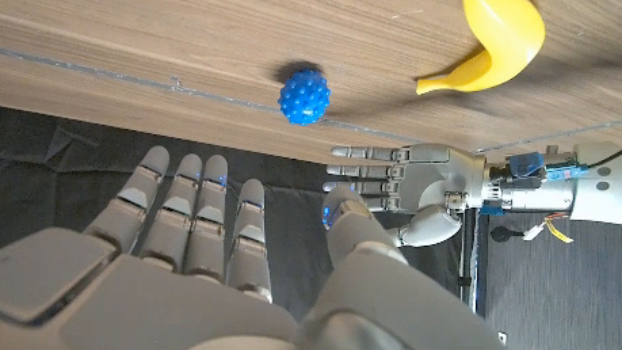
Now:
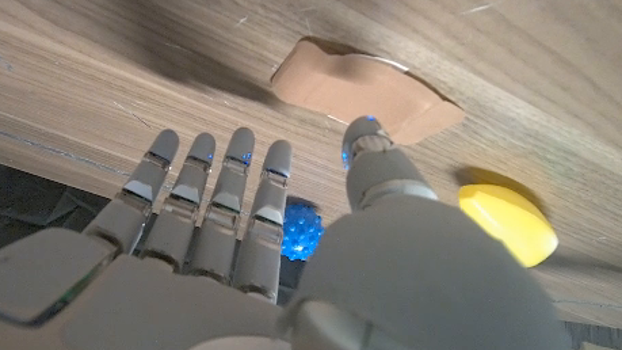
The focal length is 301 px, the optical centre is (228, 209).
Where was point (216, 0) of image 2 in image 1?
out of view
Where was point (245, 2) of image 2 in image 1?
out of view
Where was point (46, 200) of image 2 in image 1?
[41, 136]
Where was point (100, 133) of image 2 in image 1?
[104, 16]
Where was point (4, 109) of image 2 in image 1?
out of view
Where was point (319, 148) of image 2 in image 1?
out of view
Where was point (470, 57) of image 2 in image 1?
out of view
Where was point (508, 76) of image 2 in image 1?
out of view
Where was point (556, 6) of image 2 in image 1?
out of view
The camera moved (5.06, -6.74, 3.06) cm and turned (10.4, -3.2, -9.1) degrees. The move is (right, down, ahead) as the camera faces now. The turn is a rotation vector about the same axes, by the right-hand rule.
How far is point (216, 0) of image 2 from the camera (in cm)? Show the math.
Same point in image 1: out of view, so can't triangulate
Depth ≈ 13.3 cm
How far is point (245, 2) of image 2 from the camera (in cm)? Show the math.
Same point in image 1: out of view, so can't triangulate
Depth ≈ 13.0 cm
